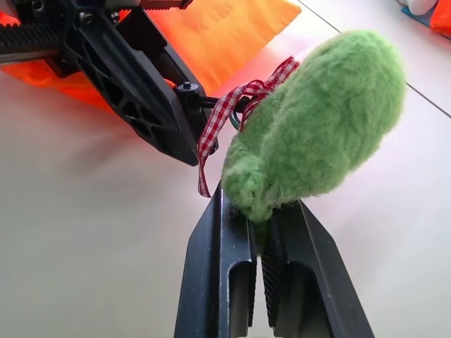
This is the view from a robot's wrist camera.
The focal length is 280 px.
<question>how wide would u say the green felt charm is
[A] 48 mm
[B] 31 mm
[C] 13 mm
[D] 20 mm</question>
<answer>[A] 48 mm</answer>
<question>Identify the one closer to the camera: the green felt charm or the orange pouch at pixel [216, 35].
[A] the green felt charm
[B] the orange pouch</question>
<answer>[A] the green felt charm</answer>
<question>Determine the distance from the green felt charm at pixel [325, 120] to the orange pouch at pixel [216, 35].
[A] 92 mm
[B] 49 mm
[C] 173 mm</question>
<answer>[C] 173 mm</answer>
